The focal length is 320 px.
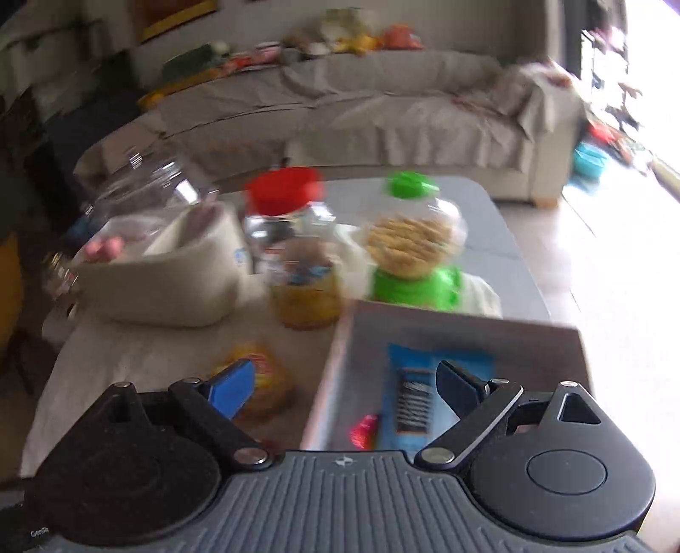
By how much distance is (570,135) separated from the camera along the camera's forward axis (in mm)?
1076

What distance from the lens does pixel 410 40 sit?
1.423 metres

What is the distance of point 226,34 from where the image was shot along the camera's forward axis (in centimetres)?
149.5

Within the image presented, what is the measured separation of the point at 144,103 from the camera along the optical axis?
5.341 feet

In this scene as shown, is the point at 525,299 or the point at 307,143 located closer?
the point at 525,299

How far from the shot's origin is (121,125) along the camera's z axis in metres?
1.542

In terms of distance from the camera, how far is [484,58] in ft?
4.501

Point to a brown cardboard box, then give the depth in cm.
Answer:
(459, 336), 24.4 cm

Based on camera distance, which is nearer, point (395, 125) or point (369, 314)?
point (369, 314)

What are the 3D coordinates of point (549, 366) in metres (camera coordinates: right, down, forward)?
(0.179, 0.069, 0.230)

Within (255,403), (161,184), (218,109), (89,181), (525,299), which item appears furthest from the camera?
(218,109)

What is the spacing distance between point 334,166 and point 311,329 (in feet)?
3.783

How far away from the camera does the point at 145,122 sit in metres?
1.568

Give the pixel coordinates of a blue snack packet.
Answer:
(425, 383)

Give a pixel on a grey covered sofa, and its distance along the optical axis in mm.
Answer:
(383, 111), 1272 mm

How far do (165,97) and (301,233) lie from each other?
2.191 meters

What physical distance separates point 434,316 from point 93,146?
2072 mm

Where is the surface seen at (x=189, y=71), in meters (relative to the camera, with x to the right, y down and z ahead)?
(-1.012, -1.399, 1.504)

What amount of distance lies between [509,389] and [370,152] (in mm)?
1341

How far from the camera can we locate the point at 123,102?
4.961 feet
